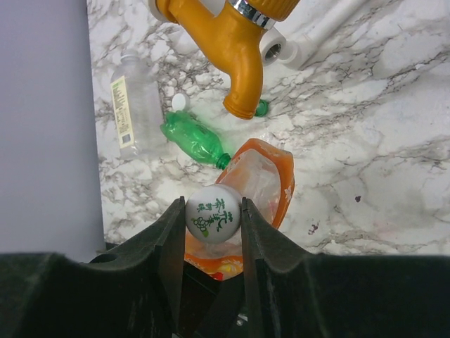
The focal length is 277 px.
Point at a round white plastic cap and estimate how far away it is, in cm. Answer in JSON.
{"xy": [212, 216], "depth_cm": 13.8}
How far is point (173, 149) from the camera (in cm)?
59.4
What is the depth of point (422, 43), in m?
0.342
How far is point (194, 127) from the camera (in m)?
0.499
